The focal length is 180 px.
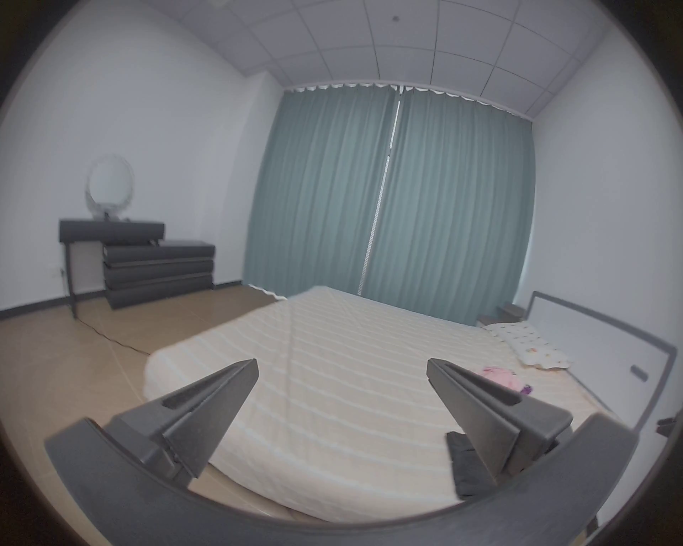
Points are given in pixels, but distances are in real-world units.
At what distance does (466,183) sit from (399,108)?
1.113 meters

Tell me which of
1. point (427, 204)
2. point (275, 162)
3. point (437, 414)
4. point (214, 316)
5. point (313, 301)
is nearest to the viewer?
point (437, 414)

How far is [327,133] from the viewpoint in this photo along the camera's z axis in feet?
6.057

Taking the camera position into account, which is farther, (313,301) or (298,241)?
(298,241)

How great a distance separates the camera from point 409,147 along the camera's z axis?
163.4cm

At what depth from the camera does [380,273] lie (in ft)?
6.170

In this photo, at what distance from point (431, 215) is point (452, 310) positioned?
0.995 metres

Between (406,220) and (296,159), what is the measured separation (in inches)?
57.75

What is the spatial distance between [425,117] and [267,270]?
261.9 centimetres

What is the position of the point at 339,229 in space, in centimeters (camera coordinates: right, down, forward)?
(-0.5, -47.7, 197.1)

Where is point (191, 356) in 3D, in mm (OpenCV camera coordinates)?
(-479, 269, 467)

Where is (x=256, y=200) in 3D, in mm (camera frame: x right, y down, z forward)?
(-1079, -945, 2195)

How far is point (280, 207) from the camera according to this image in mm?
2120

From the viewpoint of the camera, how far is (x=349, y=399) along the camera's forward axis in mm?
491

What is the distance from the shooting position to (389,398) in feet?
1.688

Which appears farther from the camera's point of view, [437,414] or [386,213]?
[386,213]

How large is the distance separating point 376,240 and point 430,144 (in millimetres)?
1192

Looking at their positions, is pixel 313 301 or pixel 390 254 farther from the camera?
pixel 390 254

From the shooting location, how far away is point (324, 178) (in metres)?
1.930

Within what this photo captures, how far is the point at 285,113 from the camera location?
1950 mm

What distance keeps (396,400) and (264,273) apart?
218.7 cm

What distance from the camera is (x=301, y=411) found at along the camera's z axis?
415 millimetres

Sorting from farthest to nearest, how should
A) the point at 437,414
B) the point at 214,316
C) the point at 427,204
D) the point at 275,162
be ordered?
the point at 275,162, the point at 427,204, the point at 214,316, the point at 437,414
